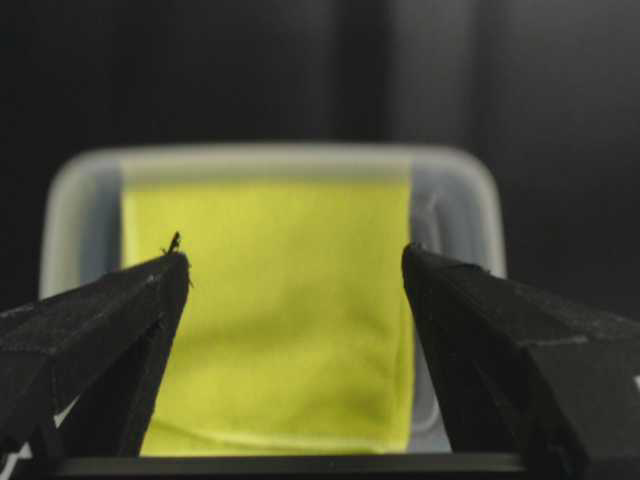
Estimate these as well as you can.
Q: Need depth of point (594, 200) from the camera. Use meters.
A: 0.357 meters
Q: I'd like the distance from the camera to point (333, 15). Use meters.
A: 0.354 meters
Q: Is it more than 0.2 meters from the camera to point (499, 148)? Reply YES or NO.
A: YES
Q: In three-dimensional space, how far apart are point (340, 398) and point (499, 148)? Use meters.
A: 0.164 meters
